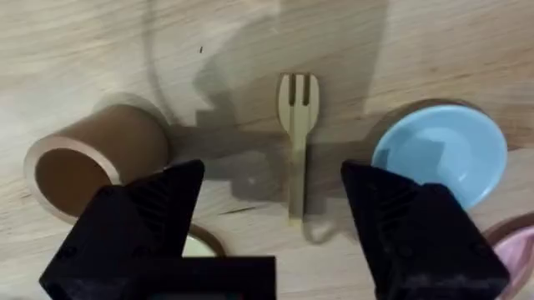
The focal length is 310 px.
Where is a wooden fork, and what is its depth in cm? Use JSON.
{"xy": [299, 84], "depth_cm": 18.3}
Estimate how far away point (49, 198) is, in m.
0.172
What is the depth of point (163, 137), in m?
0.208
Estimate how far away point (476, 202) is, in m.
0.195
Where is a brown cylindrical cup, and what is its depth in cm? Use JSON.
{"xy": [108, 150], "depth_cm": 16.1}
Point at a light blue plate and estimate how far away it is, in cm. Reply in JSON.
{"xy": [442, 147], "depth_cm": 18.9}
